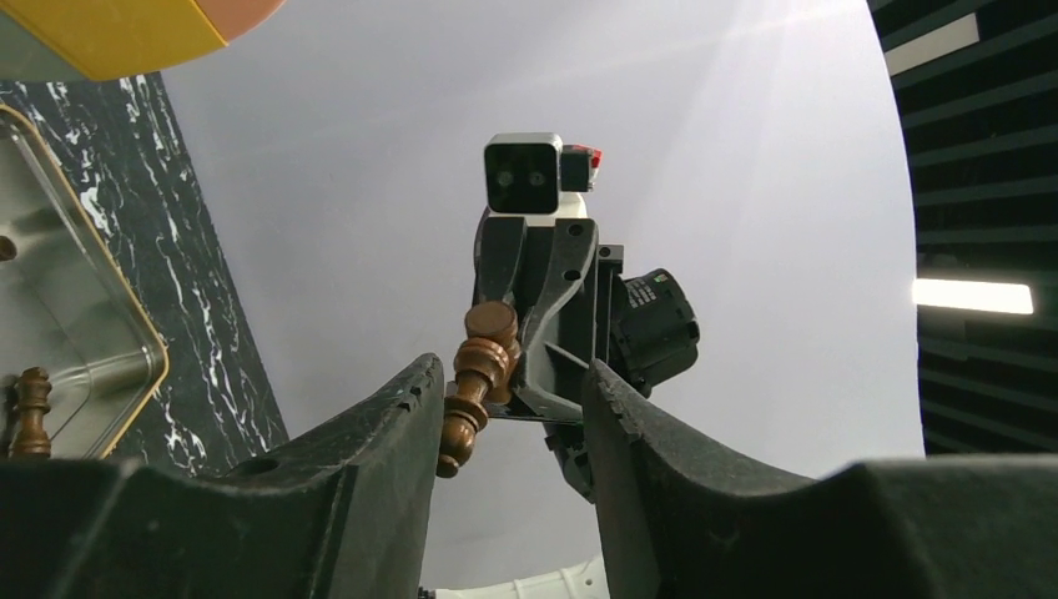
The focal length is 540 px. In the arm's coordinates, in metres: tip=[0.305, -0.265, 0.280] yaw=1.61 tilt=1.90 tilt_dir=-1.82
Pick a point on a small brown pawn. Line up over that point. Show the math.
Small brown pawn: pixel (31, 446)
Spot straight below the gripper: left of the image
Offset right in the image ~ -0.090 m, after correcting for the viewing angle (in raw pixels, the point is right of the landing spot)
Offset up in the image ~ 0.153 m
Image right, in the arm's axes = (cos(yaw), sin(yaw)) = (cos(1.61), sin(1.61)) = (-0.039, 0.999)
Image up, in the arm's axes = (-sin(yaw), cos(yaw)) = (-0.999, -0.039)
Move = offset right * image right + offset up * image up = -0.090 * (-0.039, 0.999) + 0.153 * (-0.999, -0.039) = (-0.149, -0.096) m
Target = tip + move = (0.305, -0.265) + (-0.149, -0.096) = (0.156, -0.361) m
Length of the move = sqrt((-0.149)**2 + (-0.096)**2) = 0.177 m
Lined up to begin with (within 0.02 m)? 0.177 >= 0.02, so no
